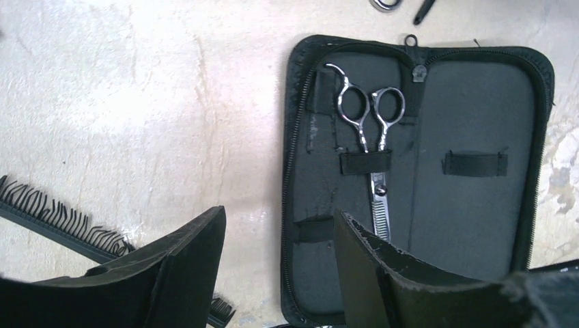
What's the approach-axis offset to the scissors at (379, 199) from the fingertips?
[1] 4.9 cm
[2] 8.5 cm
1
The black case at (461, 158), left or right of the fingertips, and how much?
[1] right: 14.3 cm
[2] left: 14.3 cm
1
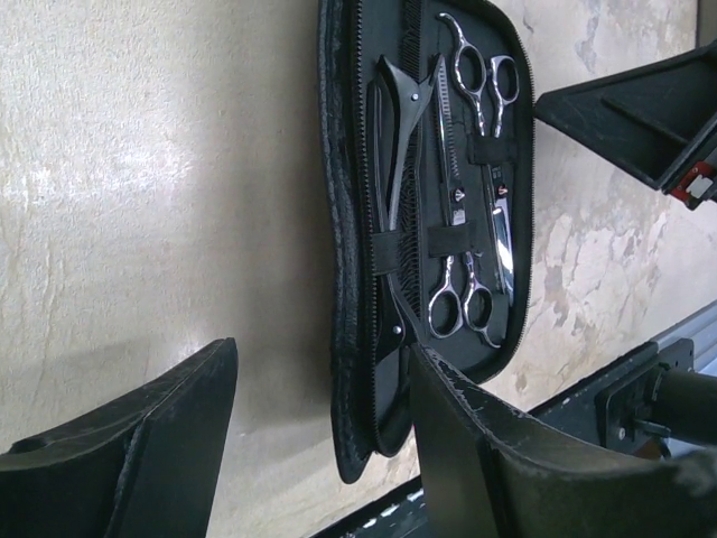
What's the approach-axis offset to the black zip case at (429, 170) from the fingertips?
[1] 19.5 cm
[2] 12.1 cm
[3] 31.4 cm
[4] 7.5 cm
2
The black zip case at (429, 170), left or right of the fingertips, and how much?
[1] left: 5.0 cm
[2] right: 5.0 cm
2
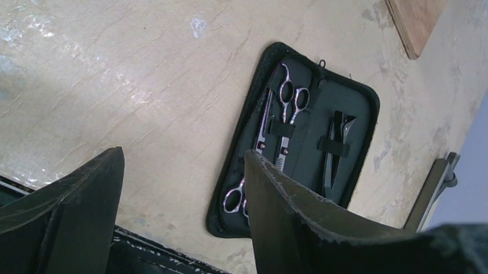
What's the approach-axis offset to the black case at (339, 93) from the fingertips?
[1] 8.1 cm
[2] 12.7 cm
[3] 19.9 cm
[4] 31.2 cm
3
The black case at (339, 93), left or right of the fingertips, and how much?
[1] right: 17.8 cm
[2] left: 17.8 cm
1
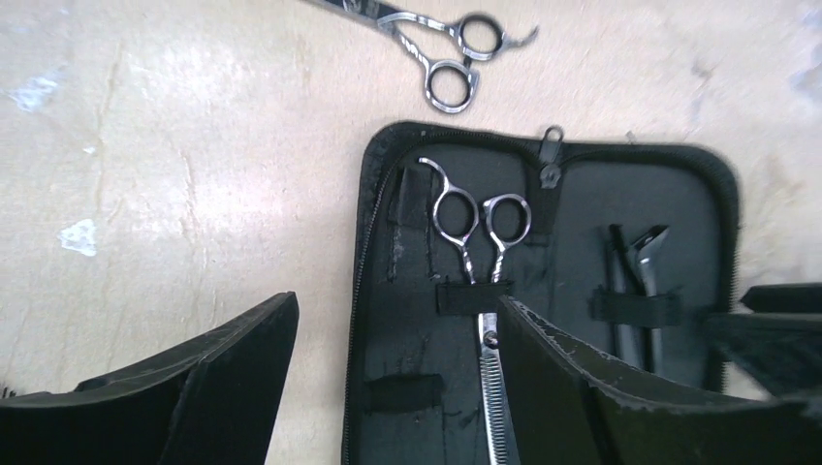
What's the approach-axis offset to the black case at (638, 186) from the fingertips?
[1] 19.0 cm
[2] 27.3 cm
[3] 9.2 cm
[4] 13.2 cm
3
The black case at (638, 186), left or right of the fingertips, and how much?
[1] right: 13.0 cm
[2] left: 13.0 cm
1
